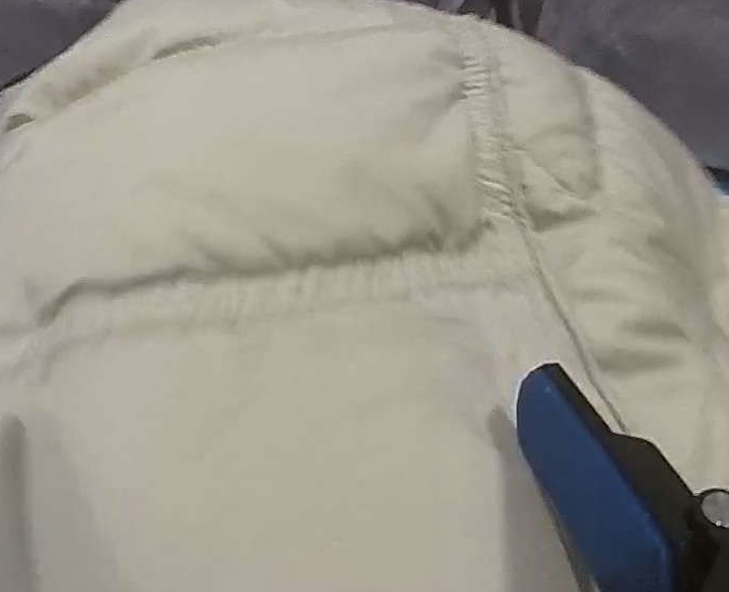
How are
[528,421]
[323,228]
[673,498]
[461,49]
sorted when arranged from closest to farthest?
[673,498] < [528,421] < [323,228] < [461,49]

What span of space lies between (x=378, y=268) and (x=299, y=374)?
0.029 m

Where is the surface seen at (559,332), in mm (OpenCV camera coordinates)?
(43, 9, 138)

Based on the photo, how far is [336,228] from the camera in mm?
138

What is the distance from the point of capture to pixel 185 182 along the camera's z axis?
13.5cm

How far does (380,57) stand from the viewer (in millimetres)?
149

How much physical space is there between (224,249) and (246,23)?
0.068 metres

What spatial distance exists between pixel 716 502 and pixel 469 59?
0.394 feet

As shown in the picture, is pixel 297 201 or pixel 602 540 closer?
pixel 602 540

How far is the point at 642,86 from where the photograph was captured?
314mm

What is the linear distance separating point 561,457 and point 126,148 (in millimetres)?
114

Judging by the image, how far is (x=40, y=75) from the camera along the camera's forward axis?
0.536 ft

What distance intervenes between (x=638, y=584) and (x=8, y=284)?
14.0 centimetres

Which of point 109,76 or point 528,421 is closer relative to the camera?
point 528,421

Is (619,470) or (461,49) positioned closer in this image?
(619,470)

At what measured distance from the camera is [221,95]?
0.144 meters

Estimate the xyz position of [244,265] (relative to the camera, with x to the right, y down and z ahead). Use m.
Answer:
(-0.025, -0.006, 0.134)

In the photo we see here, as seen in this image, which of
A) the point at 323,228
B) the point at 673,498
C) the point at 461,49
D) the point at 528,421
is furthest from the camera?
the point at 461,49

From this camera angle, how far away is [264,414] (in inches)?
4.84

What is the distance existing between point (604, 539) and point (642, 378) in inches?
2.52

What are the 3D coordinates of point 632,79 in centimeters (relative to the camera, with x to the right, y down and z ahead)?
(14.6, -10.8, 31.1)

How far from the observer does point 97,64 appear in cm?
15.9

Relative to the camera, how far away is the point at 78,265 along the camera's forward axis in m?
0.131
